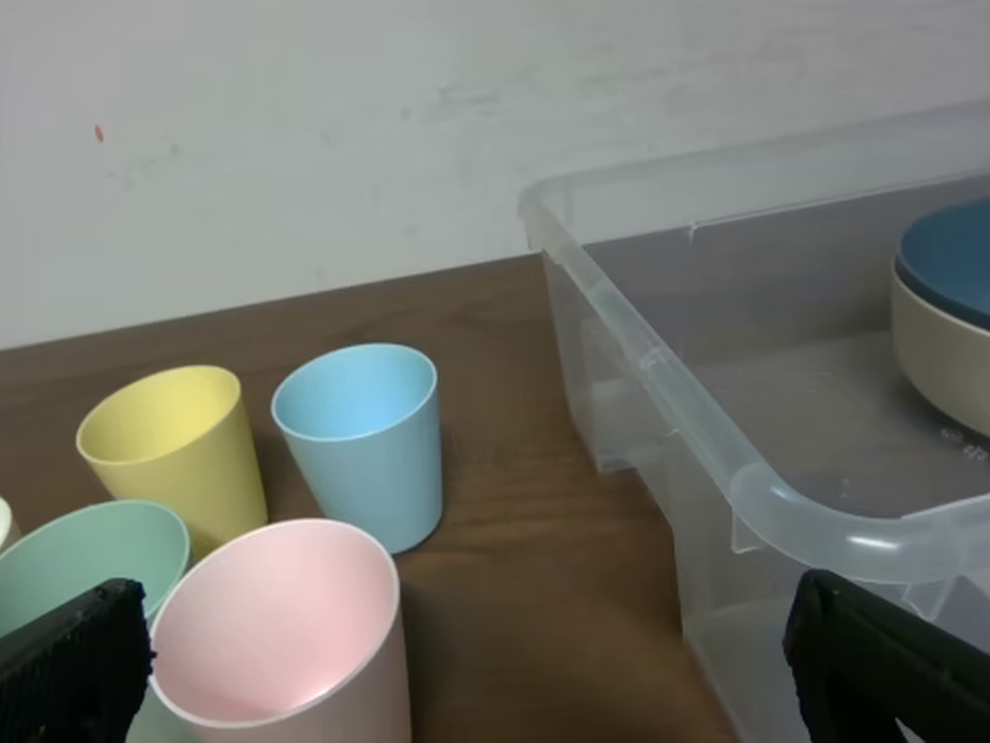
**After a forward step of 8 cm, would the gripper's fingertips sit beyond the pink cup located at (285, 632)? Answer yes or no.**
No

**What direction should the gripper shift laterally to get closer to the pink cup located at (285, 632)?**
Left

